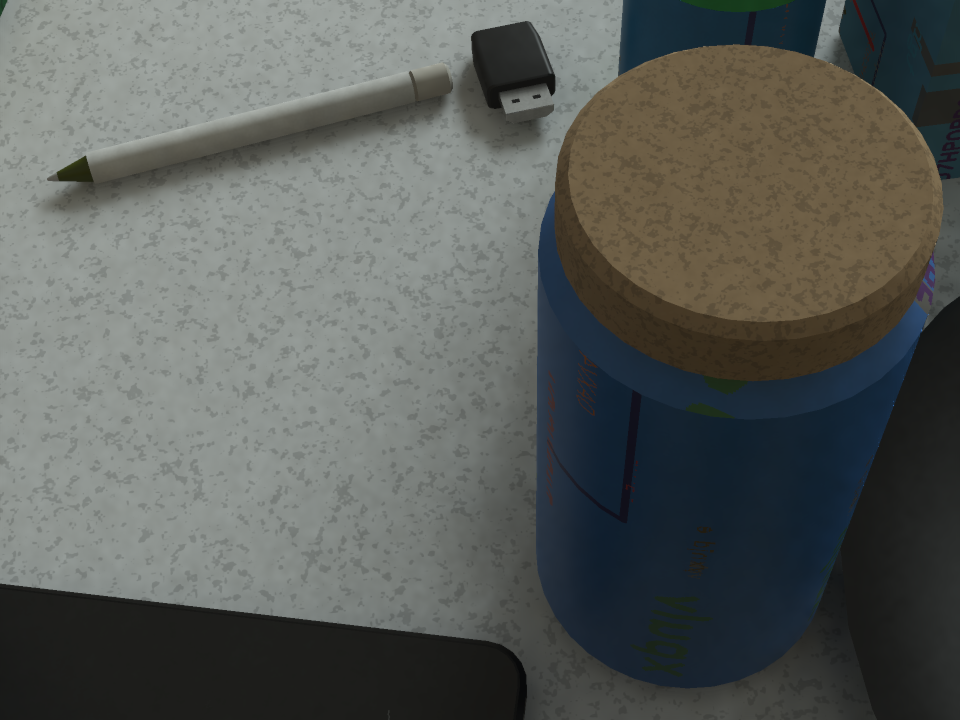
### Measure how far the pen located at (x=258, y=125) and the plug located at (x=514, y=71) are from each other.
7.4cm

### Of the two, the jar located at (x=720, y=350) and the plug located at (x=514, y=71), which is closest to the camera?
The jar

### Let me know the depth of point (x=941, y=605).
33.5cm

